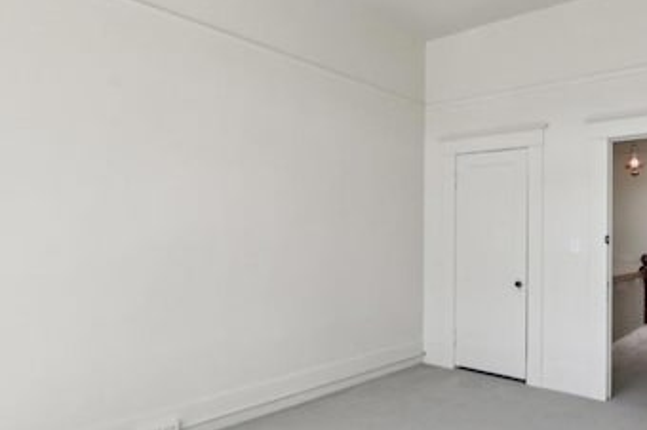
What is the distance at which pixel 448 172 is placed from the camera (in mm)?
5148

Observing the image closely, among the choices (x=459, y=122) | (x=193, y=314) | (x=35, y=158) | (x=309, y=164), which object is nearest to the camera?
(x=35, y=158)

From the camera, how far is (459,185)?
507cm

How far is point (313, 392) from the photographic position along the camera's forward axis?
4.21 m

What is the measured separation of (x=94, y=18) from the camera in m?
3.28

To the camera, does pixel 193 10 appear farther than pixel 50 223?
Yes

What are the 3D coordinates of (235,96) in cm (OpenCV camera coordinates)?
(-59, -84, 387)

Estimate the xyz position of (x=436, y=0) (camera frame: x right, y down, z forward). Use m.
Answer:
(1.02, -1.87, 4.48)

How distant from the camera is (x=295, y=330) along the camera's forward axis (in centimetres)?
413

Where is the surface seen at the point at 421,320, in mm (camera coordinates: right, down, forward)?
(1053, 1120, 5208)

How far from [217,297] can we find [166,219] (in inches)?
25.2

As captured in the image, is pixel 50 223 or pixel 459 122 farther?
pixel 459 122

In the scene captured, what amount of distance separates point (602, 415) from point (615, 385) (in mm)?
873

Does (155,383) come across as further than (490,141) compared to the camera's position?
No

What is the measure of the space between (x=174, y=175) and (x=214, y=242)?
52 cm

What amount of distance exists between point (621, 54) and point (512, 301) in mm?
2343

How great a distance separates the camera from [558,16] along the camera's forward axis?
4345 mm

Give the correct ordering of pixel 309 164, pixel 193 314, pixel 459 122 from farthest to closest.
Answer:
pixel 459 122
pixel 309 164
pixel 193 314

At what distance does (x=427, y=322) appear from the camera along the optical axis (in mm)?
5212

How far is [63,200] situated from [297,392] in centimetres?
217

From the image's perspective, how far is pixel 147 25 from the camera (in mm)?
3481

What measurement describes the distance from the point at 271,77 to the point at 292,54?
0.97ft

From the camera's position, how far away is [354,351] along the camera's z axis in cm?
456
